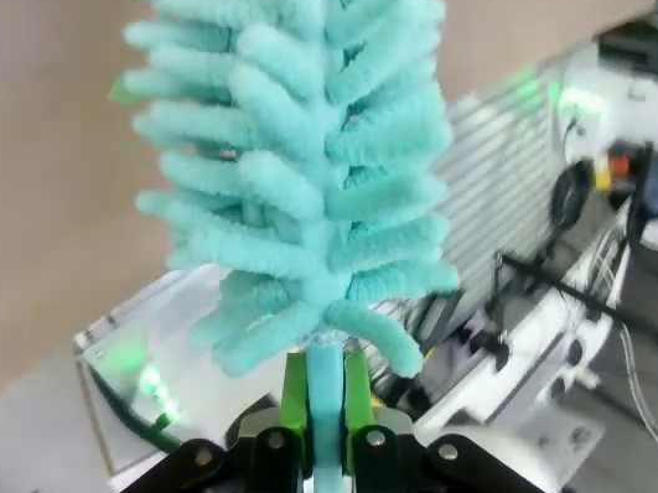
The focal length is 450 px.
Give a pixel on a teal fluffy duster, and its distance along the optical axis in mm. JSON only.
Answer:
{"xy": [295, 149], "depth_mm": 89}

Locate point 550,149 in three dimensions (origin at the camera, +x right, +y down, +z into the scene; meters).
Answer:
(0.436, -0.198, 0.798)

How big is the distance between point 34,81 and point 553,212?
96.2 centimetres

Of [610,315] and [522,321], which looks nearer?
[610,315]

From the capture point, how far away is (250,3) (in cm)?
8.4

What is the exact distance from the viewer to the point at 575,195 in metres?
0.907

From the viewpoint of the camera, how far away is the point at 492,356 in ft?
2.493

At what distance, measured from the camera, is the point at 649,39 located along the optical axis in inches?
63.12

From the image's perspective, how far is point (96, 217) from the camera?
252 millimetres

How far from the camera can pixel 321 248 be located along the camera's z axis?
0.324 ft

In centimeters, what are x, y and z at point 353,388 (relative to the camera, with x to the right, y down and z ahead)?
(0.7, 3.8, 11.5)

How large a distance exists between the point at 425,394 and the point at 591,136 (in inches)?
23.23

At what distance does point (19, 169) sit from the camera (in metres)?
0.212

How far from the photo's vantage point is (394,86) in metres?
0.094

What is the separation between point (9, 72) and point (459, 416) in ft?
2.673

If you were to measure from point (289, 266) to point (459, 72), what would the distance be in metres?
0.363

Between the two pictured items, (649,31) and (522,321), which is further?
(649,31)
